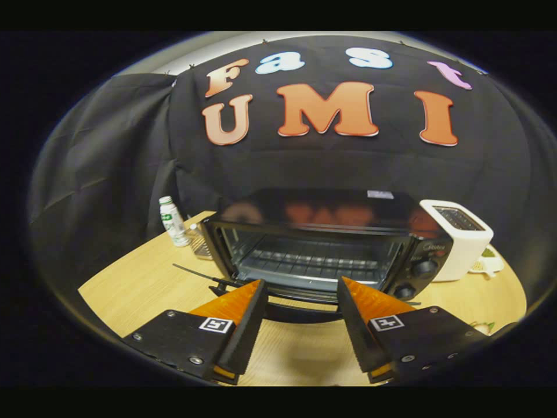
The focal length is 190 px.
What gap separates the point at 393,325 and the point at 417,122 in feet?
2.66

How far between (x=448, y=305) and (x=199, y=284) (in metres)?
0.51

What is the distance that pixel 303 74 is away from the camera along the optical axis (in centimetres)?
61.2

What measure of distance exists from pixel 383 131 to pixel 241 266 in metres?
0.71

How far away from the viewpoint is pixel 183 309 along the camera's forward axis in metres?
0.28

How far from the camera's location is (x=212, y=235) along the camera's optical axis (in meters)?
0.29

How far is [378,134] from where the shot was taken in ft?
2.01

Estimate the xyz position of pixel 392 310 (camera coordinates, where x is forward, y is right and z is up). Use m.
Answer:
(0.077, 0.061, -0.065)

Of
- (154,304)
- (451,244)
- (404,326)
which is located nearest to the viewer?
(404,326)

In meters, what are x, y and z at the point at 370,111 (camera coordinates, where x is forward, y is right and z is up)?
(0.585, 0.341, 0.446)

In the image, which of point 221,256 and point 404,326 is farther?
point 221,256

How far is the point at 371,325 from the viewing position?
64 millimetres

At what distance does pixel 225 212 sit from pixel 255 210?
0.05m

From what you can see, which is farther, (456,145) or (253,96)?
(253,96)

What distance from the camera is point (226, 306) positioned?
100mm

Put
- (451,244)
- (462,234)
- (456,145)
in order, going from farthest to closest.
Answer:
(456,145) > (462,234) > (451,244)

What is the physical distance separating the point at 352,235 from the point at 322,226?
0.04 m

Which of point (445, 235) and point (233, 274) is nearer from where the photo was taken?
point (445, 235)

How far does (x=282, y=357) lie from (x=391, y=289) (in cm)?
19.0

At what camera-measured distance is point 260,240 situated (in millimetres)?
416

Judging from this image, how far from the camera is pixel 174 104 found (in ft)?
3.01

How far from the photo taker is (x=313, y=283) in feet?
1.02

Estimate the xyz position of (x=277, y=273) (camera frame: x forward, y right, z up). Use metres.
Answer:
(0.341, -0.004, -0.140)
